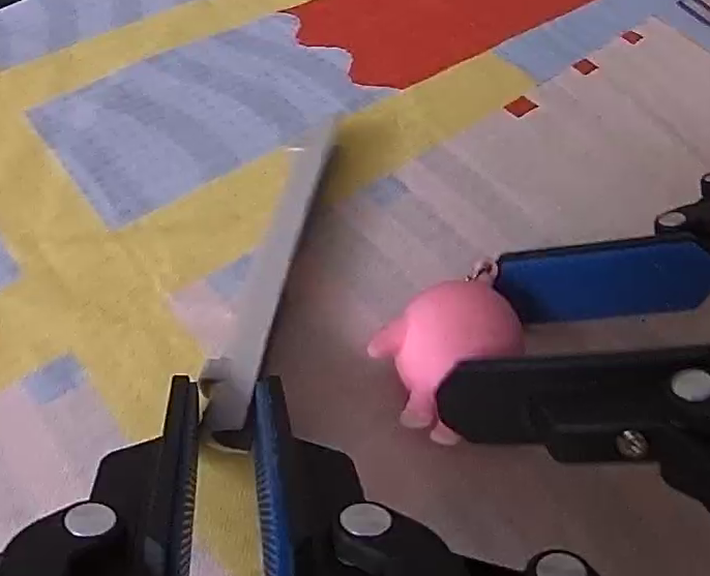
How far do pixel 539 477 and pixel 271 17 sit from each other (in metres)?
0.182

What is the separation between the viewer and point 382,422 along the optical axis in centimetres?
13.7

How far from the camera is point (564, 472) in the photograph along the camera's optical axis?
13.6 centimetres

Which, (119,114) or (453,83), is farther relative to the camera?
(453,83)

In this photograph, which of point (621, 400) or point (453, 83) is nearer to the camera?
point (621, 400)

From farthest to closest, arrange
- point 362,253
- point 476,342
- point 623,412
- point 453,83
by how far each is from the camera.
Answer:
1. point 453,83
2. point 362,253
3. point 476,342
4. point 623,412

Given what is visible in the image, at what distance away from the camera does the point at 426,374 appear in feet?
0.411

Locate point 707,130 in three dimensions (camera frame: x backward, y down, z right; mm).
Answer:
(-227, -59, 148)

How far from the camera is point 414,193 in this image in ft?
0.585

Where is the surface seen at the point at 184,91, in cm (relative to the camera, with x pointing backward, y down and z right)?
(-19.0, -6.3, -5.3)

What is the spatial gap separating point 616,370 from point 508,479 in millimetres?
43

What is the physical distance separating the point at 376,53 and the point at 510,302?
0.114 meters

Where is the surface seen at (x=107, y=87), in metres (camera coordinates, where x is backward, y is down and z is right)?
(-0.186, -0.065, -0.078)

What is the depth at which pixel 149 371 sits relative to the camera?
13.3 centimetres

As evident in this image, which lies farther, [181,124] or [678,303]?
[181,124]

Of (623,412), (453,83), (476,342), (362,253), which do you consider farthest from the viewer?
(453,83)

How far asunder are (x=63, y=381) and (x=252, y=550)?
5.5cm

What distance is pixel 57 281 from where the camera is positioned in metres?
0.142

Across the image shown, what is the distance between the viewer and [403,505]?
0.414 ft

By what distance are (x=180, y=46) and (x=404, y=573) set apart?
18.9cm

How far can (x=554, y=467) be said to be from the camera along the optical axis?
13.6 centimetres

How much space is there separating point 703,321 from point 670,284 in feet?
0.163

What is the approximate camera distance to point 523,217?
0.590 feet
